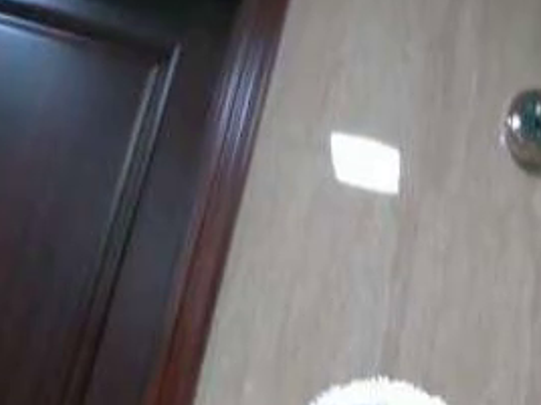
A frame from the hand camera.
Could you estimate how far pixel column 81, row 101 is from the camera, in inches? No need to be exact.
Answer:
Maybe 46 in.
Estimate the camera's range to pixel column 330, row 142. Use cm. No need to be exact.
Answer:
97 cm.
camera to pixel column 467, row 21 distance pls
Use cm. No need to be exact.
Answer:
Pixel column 467, row 21 sits about 102 cm away.
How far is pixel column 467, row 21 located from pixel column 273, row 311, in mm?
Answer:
Roughly 462 mm.
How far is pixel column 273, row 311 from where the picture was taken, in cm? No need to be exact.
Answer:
I'd say 89 cm.
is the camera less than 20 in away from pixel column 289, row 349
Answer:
no
